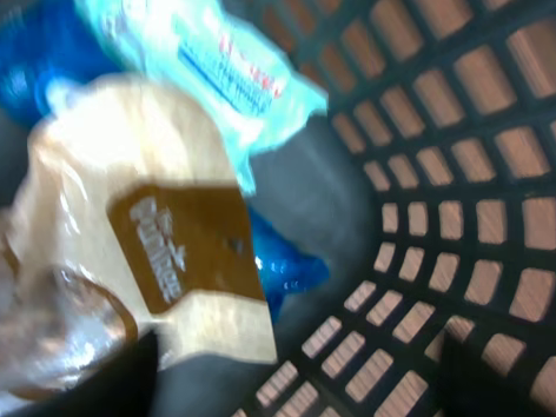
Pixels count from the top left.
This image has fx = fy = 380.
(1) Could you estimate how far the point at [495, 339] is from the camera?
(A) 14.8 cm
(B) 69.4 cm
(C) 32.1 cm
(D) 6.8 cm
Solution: (A)
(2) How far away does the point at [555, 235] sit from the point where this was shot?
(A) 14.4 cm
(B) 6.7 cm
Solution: (A)
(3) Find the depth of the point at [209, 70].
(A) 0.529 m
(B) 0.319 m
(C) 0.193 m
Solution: (C)
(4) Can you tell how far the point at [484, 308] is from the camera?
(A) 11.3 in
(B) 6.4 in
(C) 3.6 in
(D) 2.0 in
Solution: (B)
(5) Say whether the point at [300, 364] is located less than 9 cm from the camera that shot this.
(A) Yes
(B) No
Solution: (B)
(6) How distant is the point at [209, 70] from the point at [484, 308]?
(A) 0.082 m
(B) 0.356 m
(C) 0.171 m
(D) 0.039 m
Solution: (C)
